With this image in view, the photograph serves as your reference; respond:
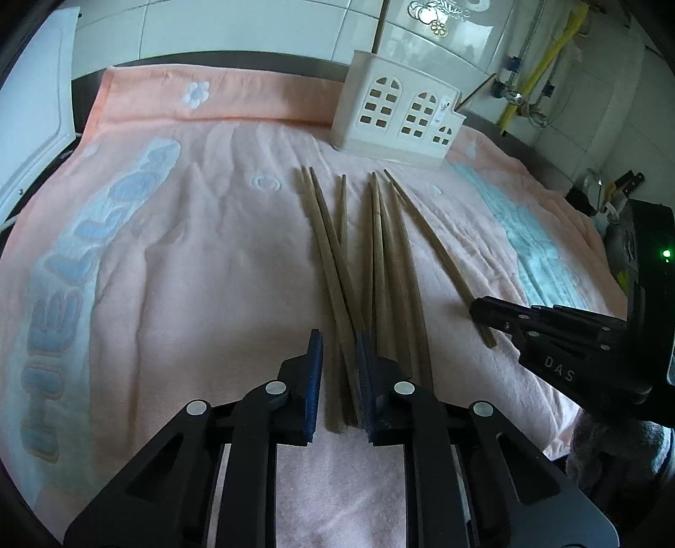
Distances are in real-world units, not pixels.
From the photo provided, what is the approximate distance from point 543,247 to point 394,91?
33.3 centimetres

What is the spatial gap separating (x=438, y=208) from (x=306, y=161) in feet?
0.532

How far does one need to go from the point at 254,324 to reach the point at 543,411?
0.224 m

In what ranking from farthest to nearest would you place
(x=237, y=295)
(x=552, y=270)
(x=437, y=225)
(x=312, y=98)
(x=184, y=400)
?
(x=312, y=98) > (x=552, y=270) > (x=437, y=225) > (x=237, y=295) > (x=184, y=400)

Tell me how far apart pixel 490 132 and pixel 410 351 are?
603 mm

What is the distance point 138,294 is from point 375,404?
0.143m

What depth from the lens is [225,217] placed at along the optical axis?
181 mm

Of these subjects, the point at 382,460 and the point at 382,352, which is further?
the point at 382,352

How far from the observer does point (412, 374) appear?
13.9 cm

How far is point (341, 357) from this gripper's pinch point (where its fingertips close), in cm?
1.2

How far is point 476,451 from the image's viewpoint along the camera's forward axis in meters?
0.046

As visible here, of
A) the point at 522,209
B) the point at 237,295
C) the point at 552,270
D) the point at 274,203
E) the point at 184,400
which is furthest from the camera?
the point at 522,209

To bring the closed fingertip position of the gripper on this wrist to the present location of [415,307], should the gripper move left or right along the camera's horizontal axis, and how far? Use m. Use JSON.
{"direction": "right", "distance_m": 0.052}

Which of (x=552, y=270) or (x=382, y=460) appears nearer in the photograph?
(x=382, y=460)

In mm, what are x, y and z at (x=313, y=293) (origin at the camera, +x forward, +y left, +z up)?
(158, 16, -13)

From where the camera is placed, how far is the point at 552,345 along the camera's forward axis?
0.098 meters

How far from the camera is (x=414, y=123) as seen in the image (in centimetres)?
30.8

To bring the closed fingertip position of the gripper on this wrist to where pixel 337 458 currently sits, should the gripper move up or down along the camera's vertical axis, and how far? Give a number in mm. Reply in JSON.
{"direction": "down", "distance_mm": 53}

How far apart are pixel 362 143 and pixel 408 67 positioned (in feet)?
0.410

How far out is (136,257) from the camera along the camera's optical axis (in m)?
0.135

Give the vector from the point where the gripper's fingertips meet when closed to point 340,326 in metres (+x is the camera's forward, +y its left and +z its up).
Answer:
(0.016, -0.001, 0.004)

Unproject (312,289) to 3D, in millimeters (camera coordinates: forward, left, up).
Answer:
(160, 17, -11)

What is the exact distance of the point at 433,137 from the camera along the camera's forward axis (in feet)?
1.102

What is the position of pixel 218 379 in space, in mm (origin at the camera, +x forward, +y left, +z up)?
(109, 59, -52)

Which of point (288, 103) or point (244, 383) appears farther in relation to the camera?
point (288, 103)

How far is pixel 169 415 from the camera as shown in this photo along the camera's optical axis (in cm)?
8.8

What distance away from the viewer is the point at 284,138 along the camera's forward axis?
30.8cm
